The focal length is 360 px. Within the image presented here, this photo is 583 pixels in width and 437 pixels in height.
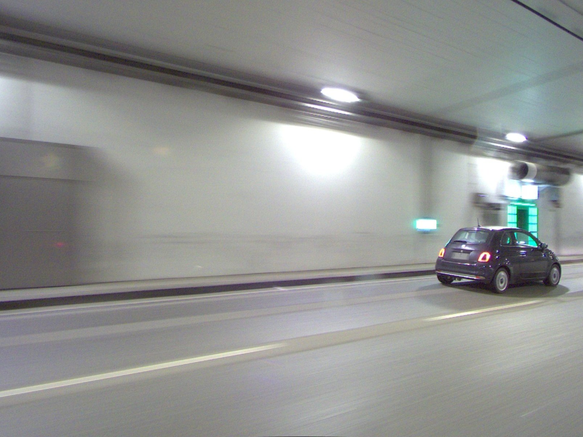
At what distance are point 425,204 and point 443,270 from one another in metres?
5.27

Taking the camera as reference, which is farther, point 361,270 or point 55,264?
point 361,270

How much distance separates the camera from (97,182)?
25.4 ft

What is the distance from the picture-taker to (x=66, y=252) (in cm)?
729

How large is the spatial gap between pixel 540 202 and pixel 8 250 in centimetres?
1935

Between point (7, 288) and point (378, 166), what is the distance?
9.72 metres

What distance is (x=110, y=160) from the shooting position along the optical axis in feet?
25.8

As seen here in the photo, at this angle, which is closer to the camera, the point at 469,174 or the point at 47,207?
the point at 47,207

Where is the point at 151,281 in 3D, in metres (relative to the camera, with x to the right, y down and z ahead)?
(-2.98, 1.30, 7.76)

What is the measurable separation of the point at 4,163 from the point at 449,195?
12.8m

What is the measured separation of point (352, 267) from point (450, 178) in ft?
18.9

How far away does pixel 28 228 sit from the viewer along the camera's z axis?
23.0 feet

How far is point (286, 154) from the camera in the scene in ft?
32.5

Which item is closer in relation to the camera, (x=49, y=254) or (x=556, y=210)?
(x=49, y=254)

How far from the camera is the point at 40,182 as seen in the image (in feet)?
23.3

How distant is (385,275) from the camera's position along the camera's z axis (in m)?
9.76

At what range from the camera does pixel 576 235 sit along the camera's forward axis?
17860 mm

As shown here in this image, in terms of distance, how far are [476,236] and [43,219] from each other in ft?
29.3

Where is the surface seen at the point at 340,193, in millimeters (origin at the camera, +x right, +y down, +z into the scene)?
(1502, -736, 10775)

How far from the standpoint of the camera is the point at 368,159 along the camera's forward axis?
11.3 m

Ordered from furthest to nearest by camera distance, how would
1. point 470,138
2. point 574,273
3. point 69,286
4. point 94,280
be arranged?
point 470,138 > point 574,273 > point 94,280 > point 69,286

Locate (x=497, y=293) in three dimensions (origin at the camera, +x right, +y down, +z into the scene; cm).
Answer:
(442, 154, 751)

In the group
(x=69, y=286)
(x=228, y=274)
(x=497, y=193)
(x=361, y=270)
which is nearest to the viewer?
(x=69, y=286)
